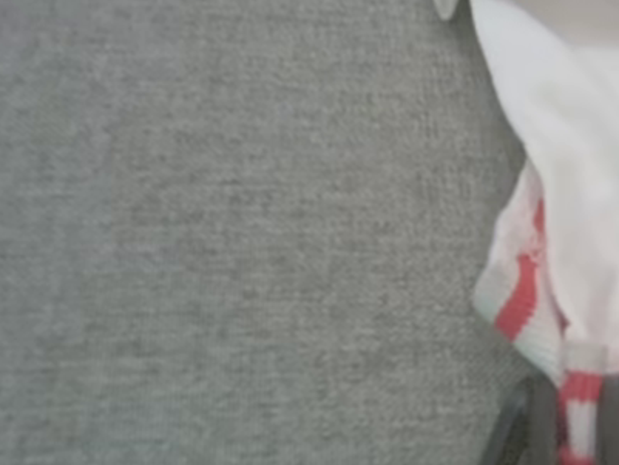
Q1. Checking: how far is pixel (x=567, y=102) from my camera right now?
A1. I'd say 121 mm.

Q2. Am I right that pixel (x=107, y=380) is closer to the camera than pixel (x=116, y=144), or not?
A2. yes

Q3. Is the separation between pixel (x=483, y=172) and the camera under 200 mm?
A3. yes

